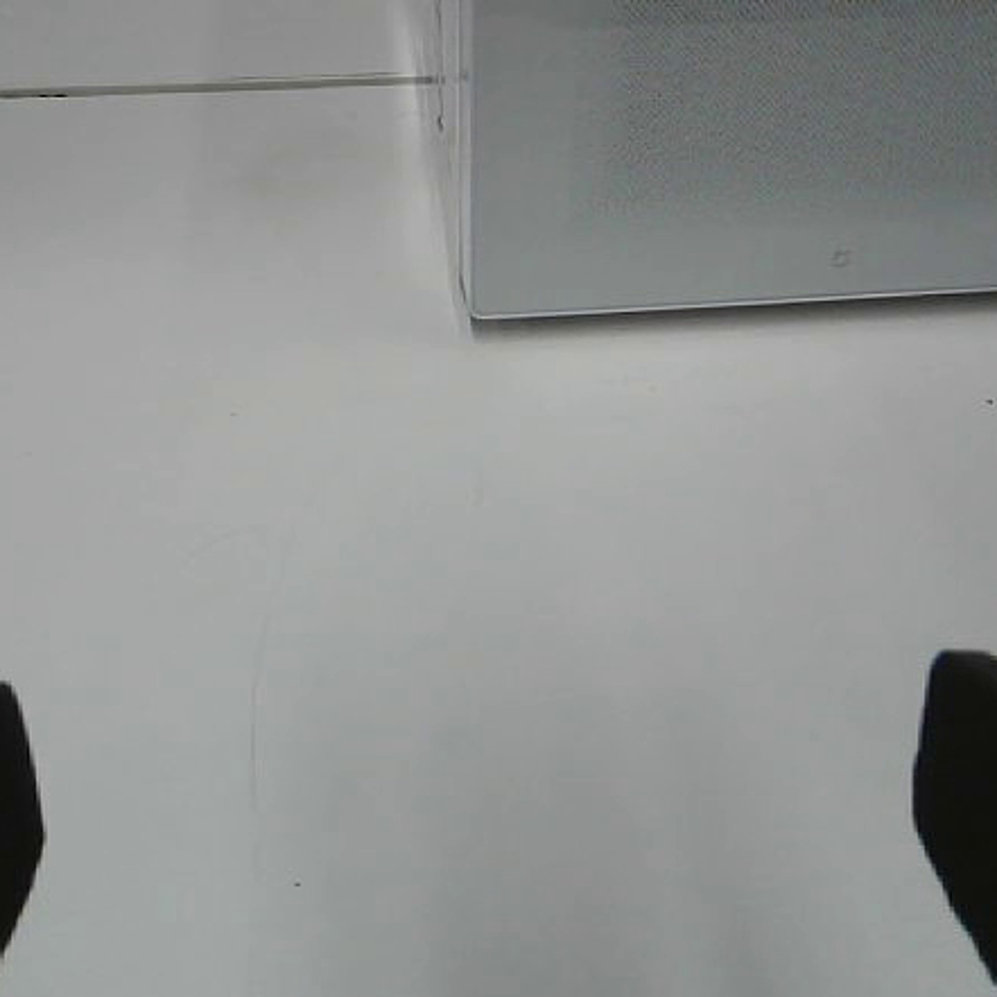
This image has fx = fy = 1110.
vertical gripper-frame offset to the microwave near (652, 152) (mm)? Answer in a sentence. Seen from the wrist camera, the microwave near (652, 152) sits off the gripper axis vertically, at 39 millimetres up.
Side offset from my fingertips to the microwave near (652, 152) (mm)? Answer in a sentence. Compared with the fingertips, the microwave near (652, 152) sits off to the side by 78 millimetres right.
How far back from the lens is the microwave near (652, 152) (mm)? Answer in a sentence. In this image, the depth of the microwave near (652, 152) is roughly 471 millimetres.
